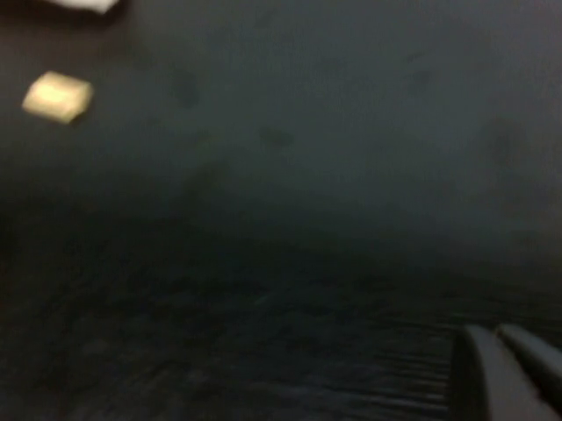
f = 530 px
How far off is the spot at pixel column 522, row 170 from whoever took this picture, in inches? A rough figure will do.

17 inches

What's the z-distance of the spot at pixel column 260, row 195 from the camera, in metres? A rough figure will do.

0.42 metres

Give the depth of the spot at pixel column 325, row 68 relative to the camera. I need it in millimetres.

446 millimetres

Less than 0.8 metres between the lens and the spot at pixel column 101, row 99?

yes

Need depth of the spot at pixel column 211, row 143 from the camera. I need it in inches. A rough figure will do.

17 inches

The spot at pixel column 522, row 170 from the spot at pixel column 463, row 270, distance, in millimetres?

101 millimetres

